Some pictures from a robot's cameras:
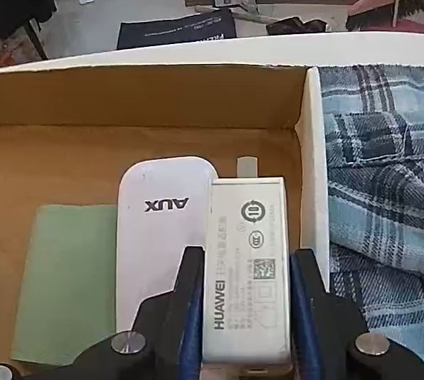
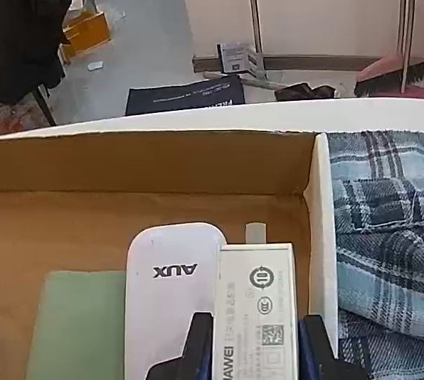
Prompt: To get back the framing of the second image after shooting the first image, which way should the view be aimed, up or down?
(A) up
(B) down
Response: A

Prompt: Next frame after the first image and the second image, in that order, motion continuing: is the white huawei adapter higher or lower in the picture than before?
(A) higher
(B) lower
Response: B

